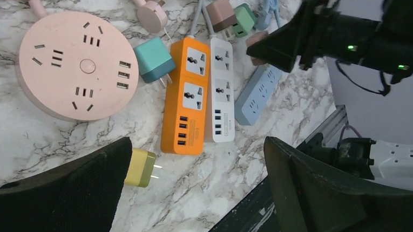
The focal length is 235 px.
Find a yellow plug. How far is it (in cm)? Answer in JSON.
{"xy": [140, 167], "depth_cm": 26.4}
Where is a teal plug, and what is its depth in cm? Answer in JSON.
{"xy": [154, 59], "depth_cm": 28.5}
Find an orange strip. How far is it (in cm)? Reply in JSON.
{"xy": [185, 95], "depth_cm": 31.5}
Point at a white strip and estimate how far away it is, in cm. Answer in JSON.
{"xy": [221, 88], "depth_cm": 35.5}
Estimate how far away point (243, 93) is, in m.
0.42
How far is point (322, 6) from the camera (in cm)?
27.9
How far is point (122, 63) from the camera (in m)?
0.26
